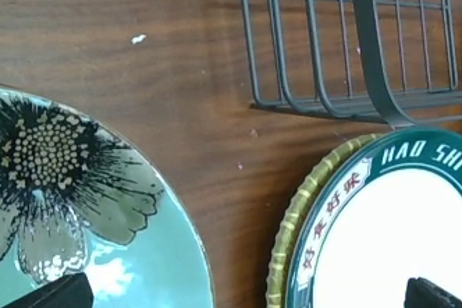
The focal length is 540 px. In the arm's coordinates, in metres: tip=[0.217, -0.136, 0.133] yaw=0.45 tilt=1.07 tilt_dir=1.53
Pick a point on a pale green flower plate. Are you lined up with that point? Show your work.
Pale green flower plate: pixel (29, 232)
Where the gripper would land if lowered straight down: (90, 257)
Offset right in the picture ~ -0.025 m
Offset up in the picture ~ 0.011 m
Picture right, in the arm's axes = (cos(yaw), sin(yaw)) = (cos(0.45), sin(0.45)) = (0.900, 0.435)
Picture up, in the arm's axes = (-sin(yaw), cos(yaw)) = (-0.435, 0.900)
Move = offset right * picture right + offset up * picture up = -0.025 * (0.900, 0.435) + 0.011 * (-0.435, 0.900) = (-0.027, -0.001) m
Goal = tip + move = (0.217, -0.136) + (-0.027, -0.001) = (0.190, -0.137) m
Distance to move = sqrt((-0.027)**2 + (-0.001)**2) = 0.027 m
Lined up (within 0.02 m)? 0.027 >= 0.02, so no
